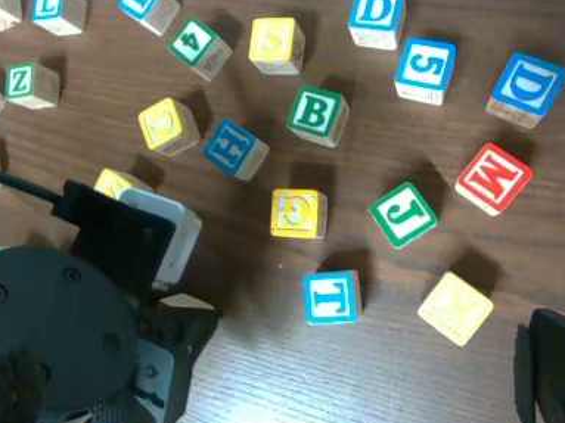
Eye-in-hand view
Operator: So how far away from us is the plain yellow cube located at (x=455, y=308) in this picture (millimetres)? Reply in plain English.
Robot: The picture puts the plain yellow cube located at (x=455, y=308) at a depth of 275 millimeters.
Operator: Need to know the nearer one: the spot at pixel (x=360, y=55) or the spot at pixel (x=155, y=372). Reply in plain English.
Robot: When the spot at pixel (x=360, y=55) and the spot at pixel (x=155, y=372) are compared by distance to the camera, the closer is the spot at pixel (x=155, y=372).
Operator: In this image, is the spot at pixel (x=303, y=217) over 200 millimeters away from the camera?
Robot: Yes.
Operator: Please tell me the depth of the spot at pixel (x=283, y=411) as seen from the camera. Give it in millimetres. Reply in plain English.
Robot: Along the camera's viewing axis, the spot at pixel (x=283, y=411) is 329 millimeters out.
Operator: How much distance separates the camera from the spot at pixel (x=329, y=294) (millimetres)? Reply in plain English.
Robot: The spot at pixel (x=329, y=294) sits 296 millimeters from the camera.
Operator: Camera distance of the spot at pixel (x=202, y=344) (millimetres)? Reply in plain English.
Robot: The spot at pixel (x=202, y=344) appears at a camera distance of 308 millimeters.
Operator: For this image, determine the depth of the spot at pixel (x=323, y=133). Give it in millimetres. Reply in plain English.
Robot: The camera is separated from the spot at pixel (x=323, y=133) by 305 millimeters.
